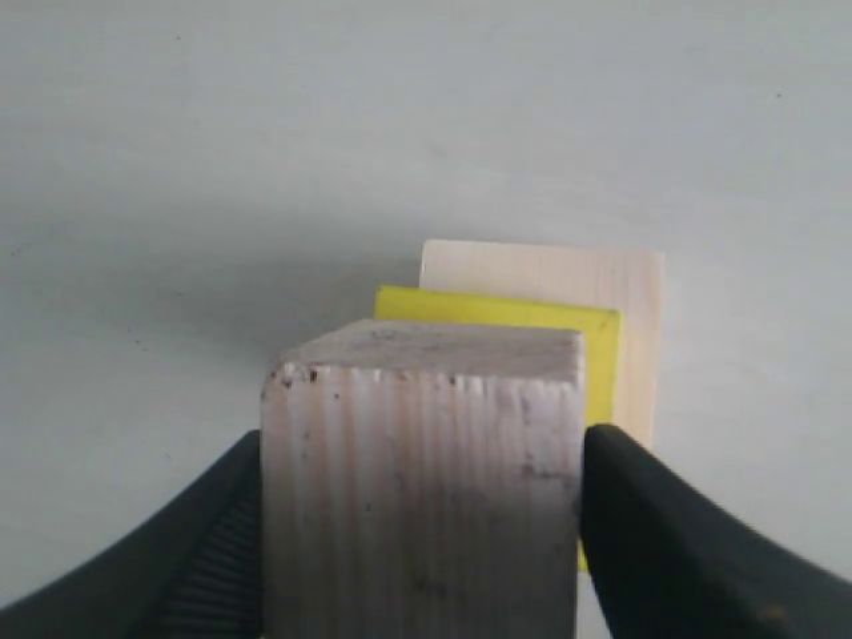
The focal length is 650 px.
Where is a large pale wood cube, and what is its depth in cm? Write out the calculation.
Position in the image: (424, 442)
Edges: (264, 479), (579, 479)
Size in pixels = 579 - 264 = 315 px
Physical size ≈ 4.8 cm
Distance = focal length · physical size / size in pixels = 650 · 4.8 / 315 = 9.9 cm
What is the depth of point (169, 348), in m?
0.36
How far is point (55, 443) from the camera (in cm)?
37.5
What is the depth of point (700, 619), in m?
0.07
